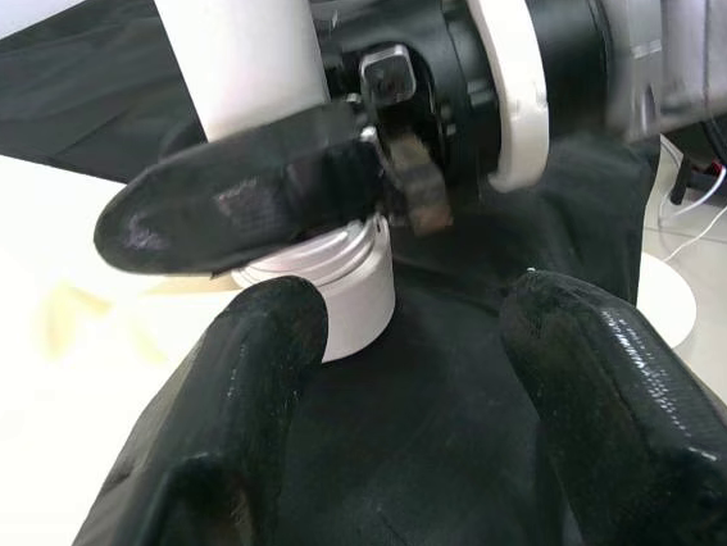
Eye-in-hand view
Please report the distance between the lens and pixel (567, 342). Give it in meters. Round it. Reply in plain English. Pixel (567, 342) has a depth from the camera of 0.07 meters.
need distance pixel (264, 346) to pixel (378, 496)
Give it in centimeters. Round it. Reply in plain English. The distance separating pixel (264, 346) and pixel (378, 496) is roughly 9 centimeters.
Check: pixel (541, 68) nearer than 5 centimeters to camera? Nope
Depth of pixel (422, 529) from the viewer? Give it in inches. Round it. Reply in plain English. The z-distance from the camera to pixel (422, 529) is 5 inches.
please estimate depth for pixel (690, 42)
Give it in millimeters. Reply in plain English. Measured from the camera, pixel (690, 42) is 105 millimeters away.
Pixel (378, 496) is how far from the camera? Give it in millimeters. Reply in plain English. Pixel (378, 496) lies at roughly 140 millimeters from the camera.
